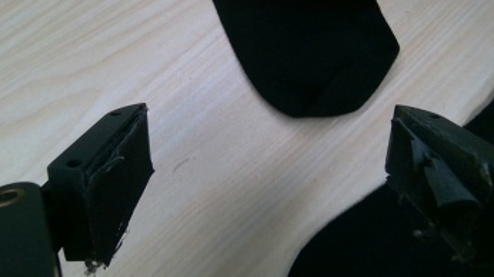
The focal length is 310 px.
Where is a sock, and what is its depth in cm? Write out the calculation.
Position in the image: (311, 37)
Edge pixels: (228, 35), (377, 7)
Span in the image = sqrt((377 - 228)^2 + (35 - 7)^2) = 152 px
Actual span ≈ 8.3 cm
Distance = focal length * actual span / span in the image = 310 * 8.3 / 152 = 16.9 cm
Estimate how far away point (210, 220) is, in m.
0.137
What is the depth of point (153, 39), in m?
0.172
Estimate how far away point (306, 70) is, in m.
0.156
